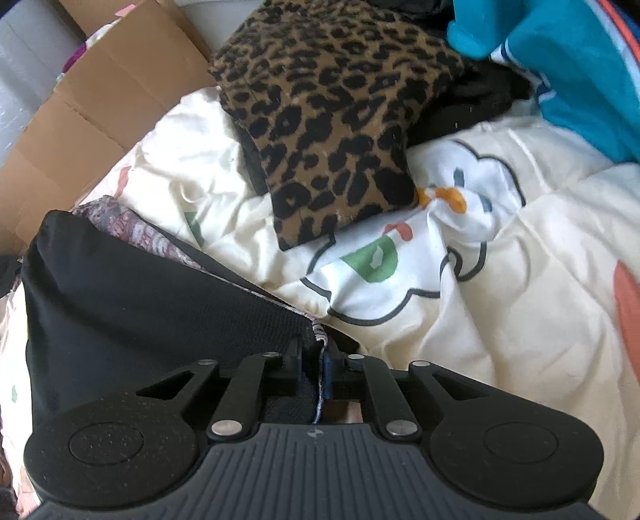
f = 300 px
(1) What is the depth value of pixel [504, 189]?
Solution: 16.6 cm.
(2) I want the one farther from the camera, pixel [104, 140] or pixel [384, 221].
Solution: Pixel [104, 140].
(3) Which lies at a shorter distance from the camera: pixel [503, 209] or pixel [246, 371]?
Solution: Pixel [246, 371].
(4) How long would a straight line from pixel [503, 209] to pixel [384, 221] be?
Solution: 8.1 cm.
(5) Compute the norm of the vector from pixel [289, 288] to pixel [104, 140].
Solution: 48.9 cm.
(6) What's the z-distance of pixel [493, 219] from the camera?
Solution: 16.3 cm.
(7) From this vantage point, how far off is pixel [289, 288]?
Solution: 18.6 cm.
